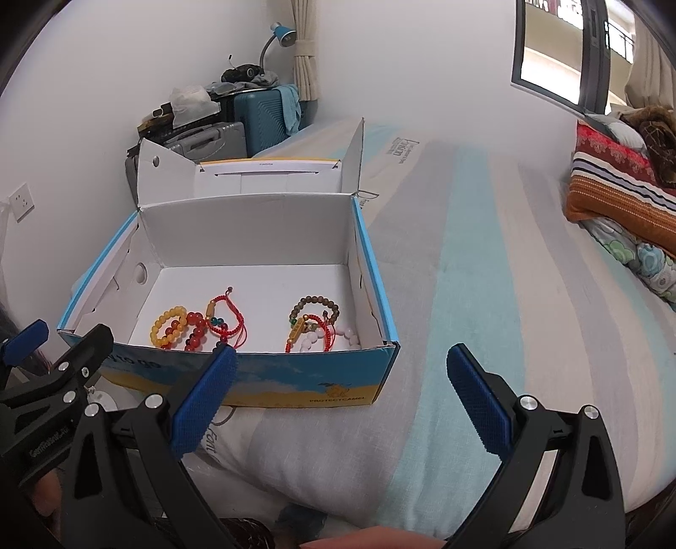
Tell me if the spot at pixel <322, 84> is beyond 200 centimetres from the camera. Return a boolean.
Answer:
False
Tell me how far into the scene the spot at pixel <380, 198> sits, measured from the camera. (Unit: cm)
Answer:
Depth: 62.2 centimetres.
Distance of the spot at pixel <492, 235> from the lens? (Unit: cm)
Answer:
Its depth is about 53.5 centimetres.
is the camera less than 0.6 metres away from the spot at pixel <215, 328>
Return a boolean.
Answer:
True
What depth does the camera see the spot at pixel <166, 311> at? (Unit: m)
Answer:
0.299 metres, roughly.
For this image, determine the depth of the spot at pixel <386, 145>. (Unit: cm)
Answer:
Maybe 96.6 centimetres.
